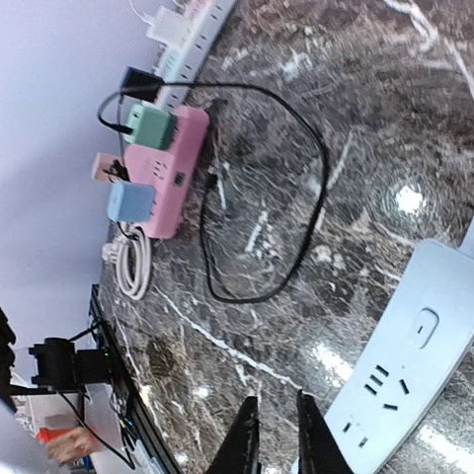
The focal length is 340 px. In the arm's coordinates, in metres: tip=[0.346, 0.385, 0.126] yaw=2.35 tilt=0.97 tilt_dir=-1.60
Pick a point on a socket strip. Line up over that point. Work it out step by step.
Socket strip: at (178, 66)
Spot straight below the gripper: (394, 367)
Offset right in the image ≈ -0.240 m
Offset up in the image ≈ 0.310 m
Image right, in the arm's axes = (cos(yaw), sin(yaw)) = (cos(2.35), sin(2.35)) = (-0.703, 0.711)
Image up, in the arm's axes = (-sin(yaw), cos(yaw)) = (-0.711, -0.703)
Move = offset right * image right + offset up * image up = -0.240 * (-0.703, 0.711) + 0.310 * (-0.711, -0.703) = (-0.052, -0.389) m
Goal = tip + move = (0.346, 0.385) + (-0.052, -0.389) = (0.294, -0.004) m
Length of the move = sqrt((-0.052)^2 + (-0.389)^2) = 0.392 m
Lined up already (within 0.02 m)? 0.392 >= 0.02, so no
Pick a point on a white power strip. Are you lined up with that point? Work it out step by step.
White power strip: at (447, 291)
Spot straight below the gripper: (394, 367)
Offset right in the image ≈ 0.028 m
Offset up in the image ≈ 0.036 m
Image right, in the arm's axes = (cos(yaw), sin(yaw)) = (cos(2.35), sin(2.35)) = (-0.703, 0.711)
Image up, in the arm's axes = (-sin(yaw), cos(yaw)) = (-0.711, -0.703)
Move = offset right * image right + offset up * image up = 0.028 * (-0.703, 0.711) + 0.036 * (-0.711, -0.703) = (-0.045, -0.005) m
Goal = tip + move = (0.346, 0.385) + (-0.045, -0.005) = (0.301, 0.380) m
Length of the move = sqrt((-0.045)^2 + (-0.005)^2) = 0.045 m
Lined up (within 0.02 m)? 0.045 >= 0.02, so no
